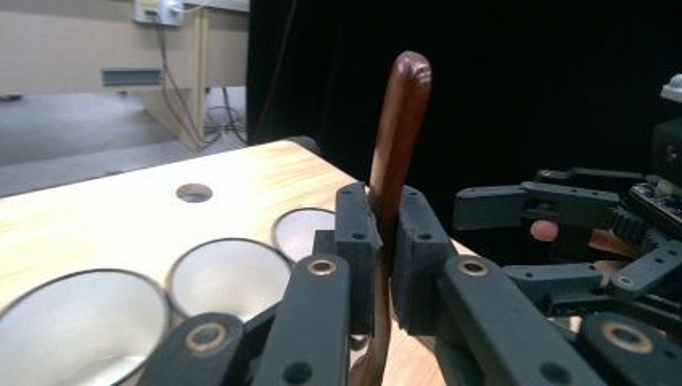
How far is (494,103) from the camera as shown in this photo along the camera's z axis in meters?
1.094

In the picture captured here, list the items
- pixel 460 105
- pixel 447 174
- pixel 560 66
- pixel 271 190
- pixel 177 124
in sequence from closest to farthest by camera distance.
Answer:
pixel 271 190
pixel 560 66
pixel 460 105
pixel 447 174
pixel 177 124

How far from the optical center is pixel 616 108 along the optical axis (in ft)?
2.910

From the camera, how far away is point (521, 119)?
104.9cm

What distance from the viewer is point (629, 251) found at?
0.637 feet

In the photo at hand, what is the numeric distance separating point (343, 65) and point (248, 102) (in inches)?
17.54

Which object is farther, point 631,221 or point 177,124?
point 177,124

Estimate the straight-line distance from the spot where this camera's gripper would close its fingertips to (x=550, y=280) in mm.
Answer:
81

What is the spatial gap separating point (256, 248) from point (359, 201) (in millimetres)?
204

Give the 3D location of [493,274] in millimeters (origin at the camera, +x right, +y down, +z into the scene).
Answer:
(31, 17, 71)

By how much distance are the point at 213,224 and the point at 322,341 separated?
412 mm

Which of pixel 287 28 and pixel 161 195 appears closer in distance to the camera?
pixel 161 195

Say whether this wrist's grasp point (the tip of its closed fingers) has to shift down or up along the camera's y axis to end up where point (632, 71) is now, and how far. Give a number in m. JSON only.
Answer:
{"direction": "up", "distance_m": 0.303}

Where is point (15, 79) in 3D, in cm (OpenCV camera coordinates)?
(-106.9, -37.0, 113.6)

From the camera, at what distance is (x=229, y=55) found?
161.6 centimetres

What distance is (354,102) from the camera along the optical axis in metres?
1.518

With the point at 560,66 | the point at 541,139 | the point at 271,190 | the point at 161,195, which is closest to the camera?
the point at 161,195

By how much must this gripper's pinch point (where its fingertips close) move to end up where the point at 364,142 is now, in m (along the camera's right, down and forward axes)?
(0.088, -0.227, 1.414)

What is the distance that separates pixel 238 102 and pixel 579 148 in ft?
5.350

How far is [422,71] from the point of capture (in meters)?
0.076

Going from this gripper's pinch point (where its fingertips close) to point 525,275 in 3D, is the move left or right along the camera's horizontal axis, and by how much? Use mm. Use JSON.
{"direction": "right", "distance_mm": 63}

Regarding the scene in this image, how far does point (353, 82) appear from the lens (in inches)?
59.01

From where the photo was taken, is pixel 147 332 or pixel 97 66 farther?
pixel 97 66

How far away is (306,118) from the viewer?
1.679 m

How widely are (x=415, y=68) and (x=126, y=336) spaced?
264mm

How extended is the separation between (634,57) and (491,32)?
36.7cm

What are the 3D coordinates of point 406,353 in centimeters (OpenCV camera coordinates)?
(6.3, 15.7, 34.0)
